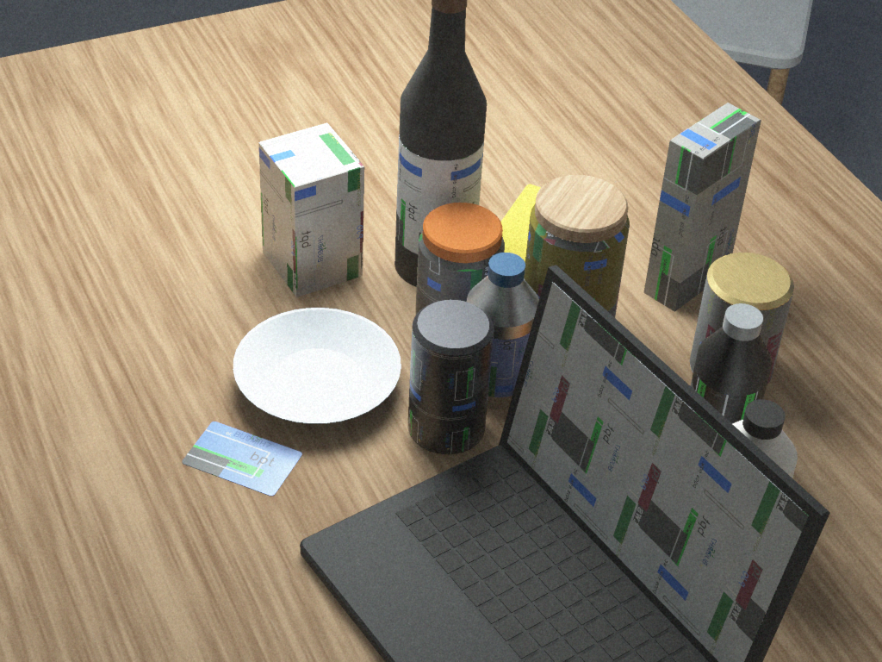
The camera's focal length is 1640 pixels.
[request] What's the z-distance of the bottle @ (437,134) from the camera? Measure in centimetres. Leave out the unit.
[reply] 141
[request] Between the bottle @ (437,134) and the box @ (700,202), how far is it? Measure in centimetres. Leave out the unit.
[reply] 24
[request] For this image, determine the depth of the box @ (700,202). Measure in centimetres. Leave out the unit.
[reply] 145
